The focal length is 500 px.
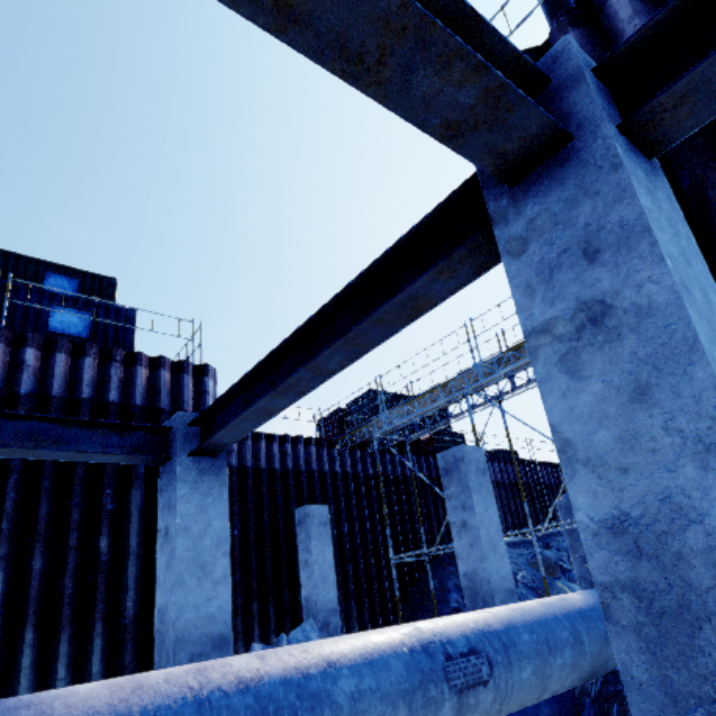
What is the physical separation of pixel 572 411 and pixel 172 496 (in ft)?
15.3

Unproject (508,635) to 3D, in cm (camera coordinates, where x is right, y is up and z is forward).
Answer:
(106, -196, 339)

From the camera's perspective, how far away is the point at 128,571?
8775mm

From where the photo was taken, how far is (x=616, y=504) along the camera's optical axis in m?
1.79

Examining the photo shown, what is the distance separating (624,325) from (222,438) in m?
4.22

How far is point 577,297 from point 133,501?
9441 mm

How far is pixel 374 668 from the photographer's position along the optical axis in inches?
105

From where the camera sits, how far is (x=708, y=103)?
85.8 inches

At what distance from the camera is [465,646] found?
3108 mm

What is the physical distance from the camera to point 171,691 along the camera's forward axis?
6.89ft

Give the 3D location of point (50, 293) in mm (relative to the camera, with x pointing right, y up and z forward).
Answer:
(-7758, 1572, 12666)

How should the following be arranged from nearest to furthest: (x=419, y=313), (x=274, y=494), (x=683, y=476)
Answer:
(x=683, y=476), (x=419, y=313), (x=274, y=494)

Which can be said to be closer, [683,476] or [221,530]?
[683,476]

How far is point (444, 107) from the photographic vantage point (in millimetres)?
2021

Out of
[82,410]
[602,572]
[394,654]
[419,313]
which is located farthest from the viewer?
[82,410]

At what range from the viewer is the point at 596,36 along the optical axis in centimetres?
534

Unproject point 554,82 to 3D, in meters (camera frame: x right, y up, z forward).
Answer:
(0.89, 1.25, 2.40)

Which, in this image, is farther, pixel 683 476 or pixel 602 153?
pixel 602 153

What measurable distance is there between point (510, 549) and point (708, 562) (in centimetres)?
2140

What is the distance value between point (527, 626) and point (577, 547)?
10.8 metres

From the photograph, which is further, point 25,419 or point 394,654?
point 25,419

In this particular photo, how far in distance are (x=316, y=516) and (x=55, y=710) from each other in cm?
1055

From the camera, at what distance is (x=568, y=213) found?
220cm
